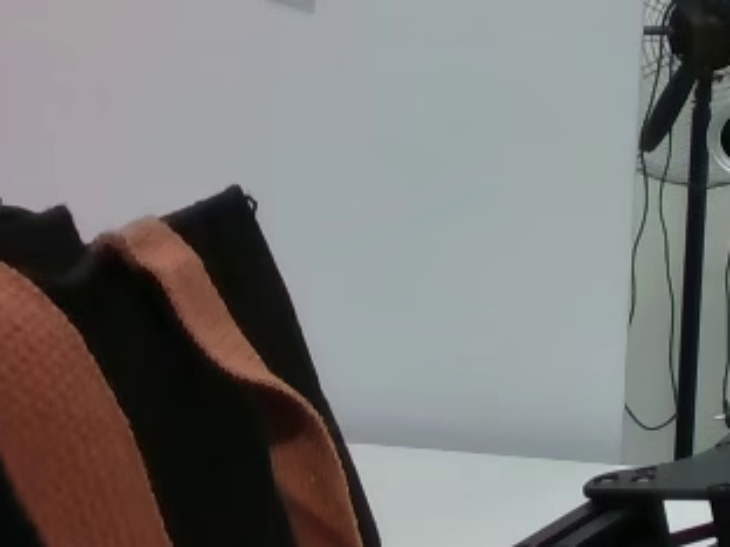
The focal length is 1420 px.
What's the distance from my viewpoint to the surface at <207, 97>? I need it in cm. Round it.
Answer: 84 centimetres
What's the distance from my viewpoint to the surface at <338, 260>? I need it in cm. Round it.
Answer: 84 centimetres
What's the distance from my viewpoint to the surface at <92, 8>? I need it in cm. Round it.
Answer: 84 centimetres
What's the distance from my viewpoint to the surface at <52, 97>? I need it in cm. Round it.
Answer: 86 centimetres
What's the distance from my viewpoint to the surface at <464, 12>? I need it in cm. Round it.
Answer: 79 centimetres
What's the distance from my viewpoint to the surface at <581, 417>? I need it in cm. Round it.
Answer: 83 centimetres
